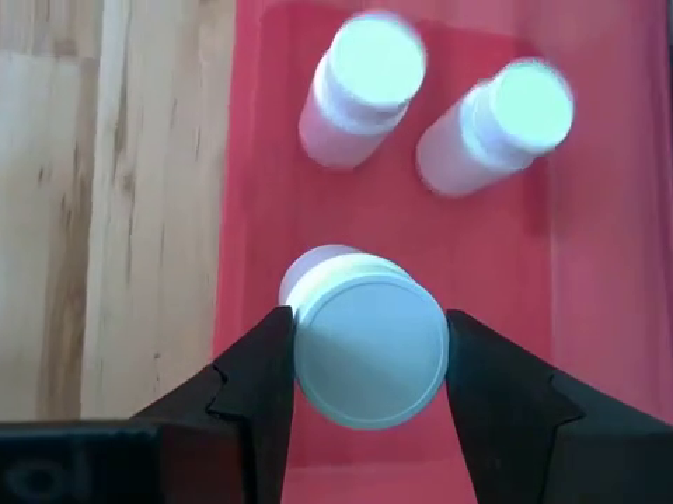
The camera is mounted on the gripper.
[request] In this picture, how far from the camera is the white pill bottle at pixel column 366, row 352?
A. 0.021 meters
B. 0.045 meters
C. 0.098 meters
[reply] C
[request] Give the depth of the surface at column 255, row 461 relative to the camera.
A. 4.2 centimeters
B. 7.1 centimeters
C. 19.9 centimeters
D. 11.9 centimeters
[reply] B
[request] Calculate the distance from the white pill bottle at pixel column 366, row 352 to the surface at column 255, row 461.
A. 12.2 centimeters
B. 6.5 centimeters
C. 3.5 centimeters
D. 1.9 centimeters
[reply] C
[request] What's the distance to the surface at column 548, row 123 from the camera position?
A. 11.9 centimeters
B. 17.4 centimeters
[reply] B
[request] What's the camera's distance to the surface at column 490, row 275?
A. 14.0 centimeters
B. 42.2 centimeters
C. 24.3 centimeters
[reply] C
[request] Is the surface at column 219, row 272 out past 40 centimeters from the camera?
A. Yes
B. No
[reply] B
